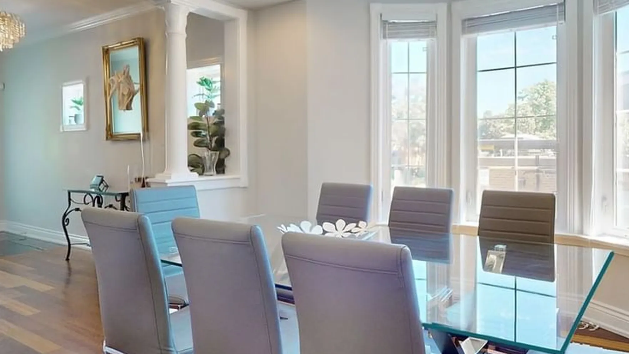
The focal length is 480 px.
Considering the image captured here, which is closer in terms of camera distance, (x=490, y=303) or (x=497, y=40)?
(x=490, y=303)

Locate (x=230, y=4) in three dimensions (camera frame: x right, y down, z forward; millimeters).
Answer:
(-673, -1535, 4381)

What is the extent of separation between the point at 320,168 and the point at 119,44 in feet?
9.72

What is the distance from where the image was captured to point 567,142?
10.0 feet

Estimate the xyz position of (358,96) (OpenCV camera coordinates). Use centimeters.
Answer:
(42, -69, 399)

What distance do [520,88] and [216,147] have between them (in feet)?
9.01

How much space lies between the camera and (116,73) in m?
5.74

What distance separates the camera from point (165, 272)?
299cm

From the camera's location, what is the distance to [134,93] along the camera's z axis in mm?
5520

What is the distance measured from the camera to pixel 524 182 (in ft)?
10.9

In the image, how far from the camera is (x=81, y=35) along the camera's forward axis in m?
6.31

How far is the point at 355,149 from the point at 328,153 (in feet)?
0.76

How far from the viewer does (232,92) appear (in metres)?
4.57

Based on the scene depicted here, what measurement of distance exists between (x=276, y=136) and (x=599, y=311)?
2916 mm

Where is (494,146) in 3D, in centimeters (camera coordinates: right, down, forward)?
(142, -24, 348)

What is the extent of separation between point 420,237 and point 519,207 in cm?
58

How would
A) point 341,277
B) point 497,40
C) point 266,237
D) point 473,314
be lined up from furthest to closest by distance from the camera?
point 497,40 > point 266,237 > point 473,314 > point 341,277

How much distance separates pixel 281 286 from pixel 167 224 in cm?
127

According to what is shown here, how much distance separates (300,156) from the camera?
13.6 ft

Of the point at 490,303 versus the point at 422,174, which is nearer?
the point at 490,303

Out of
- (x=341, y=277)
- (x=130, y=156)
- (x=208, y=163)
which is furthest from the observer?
(x=130, y=156)

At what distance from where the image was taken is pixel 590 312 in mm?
2997

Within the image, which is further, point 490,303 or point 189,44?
point 189,44
